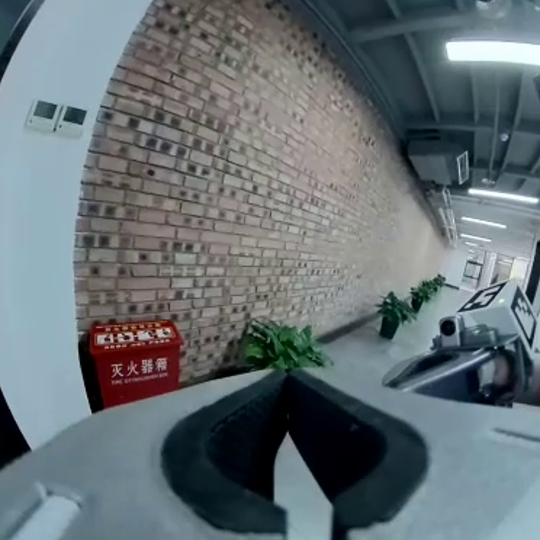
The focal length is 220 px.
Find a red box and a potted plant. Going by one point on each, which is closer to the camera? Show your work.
Red box: pixel (135, 356), depth ≈ 71.4 cm
Potted plant: pixel (270, 346), depth ≈ 118.4 cm
Compare the depths: 71.4 < 118.4
Answer: red box
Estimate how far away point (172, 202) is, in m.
0.899
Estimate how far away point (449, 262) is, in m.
5.201
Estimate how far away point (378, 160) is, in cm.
228.5
